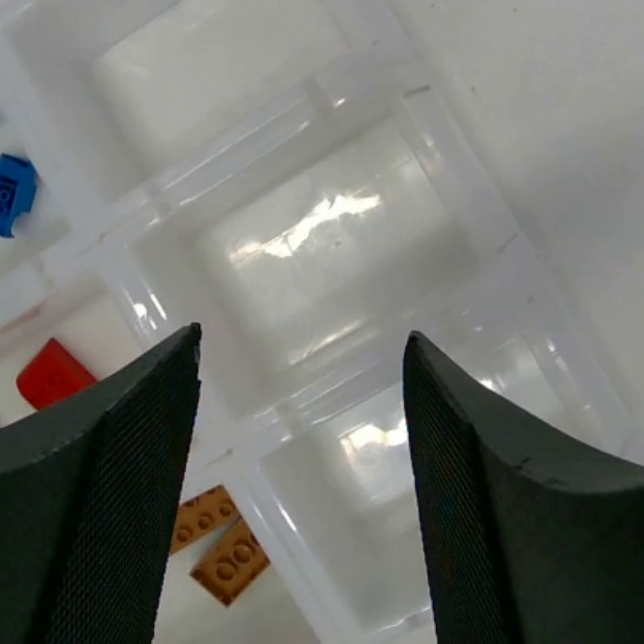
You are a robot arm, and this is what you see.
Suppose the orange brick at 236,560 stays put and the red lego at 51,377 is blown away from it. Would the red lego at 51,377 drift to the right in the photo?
no
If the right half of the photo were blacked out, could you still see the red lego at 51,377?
yes
